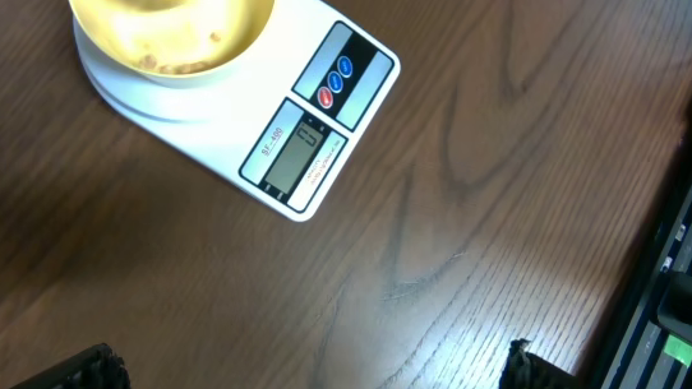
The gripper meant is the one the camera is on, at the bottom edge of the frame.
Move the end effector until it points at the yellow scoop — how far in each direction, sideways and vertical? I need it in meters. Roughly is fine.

Left by 0.09 metres and up by 0.07 metres

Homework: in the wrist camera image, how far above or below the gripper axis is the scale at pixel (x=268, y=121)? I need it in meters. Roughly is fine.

Up by 0.01 metres

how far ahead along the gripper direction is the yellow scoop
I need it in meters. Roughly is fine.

0.22 metres

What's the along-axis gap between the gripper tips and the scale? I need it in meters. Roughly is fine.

0.23 metres

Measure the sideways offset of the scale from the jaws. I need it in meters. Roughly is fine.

Left by 0.03 metres

